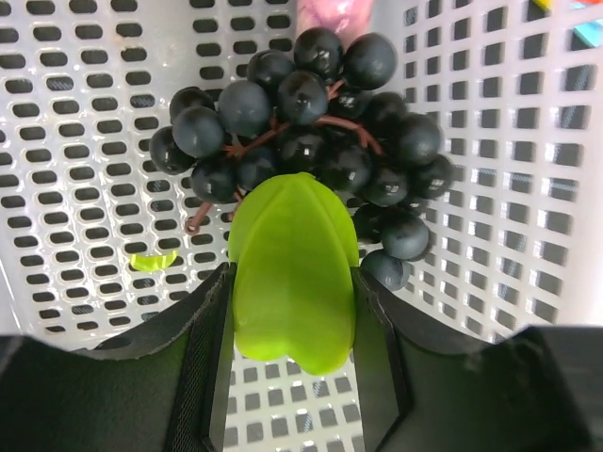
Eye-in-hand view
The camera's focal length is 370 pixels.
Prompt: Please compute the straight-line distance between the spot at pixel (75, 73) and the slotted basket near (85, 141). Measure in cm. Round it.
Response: approximately 3 cm

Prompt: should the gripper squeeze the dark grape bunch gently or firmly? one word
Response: Gently

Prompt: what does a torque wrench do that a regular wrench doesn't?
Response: It lets you tighten a fastener to a specific torque.

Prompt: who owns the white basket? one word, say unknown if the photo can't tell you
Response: Unknown

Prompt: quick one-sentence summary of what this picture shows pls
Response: A dark gripper holds a bright green lobed object over a white slotted basket with a bunch of dark grapes and a pink object in it.

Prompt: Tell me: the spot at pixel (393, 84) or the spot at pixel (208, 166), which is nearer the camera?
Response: the spot at pixel (208, 166)

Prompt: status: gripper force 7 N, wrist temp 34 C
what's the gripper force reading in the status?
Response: The gripper force is 7 N.

